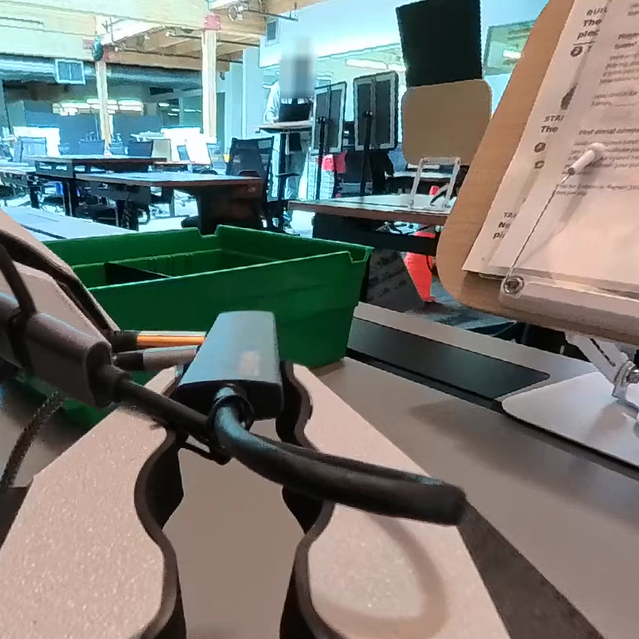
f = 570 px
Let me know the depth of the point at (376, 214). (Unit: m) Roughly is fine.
Approx. 2.14 metres.

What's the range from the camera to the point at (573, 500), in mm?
Approx. 335 millimetres.

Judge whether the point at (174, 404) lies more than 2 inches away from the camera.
Yep.

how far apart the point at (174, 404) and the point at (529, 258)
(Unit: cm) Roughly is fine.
Approx. 31 centimetres.

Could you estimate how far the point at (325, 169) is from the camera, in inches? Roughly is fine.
Approx. 203 inches.

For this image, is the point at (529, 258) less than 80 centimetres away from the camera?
Yep.

